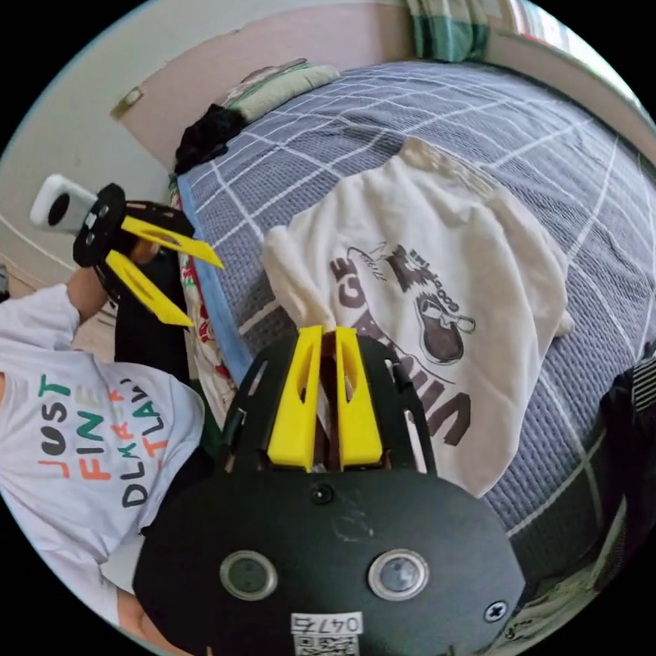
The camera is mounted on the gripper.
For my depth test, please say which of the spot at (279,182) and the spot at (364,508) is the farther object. the spot at (279,182)
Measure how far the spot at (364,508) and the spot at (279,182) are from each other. approximately 15.3 inches
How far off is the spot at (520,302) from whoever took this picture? approximately 5.6 inches
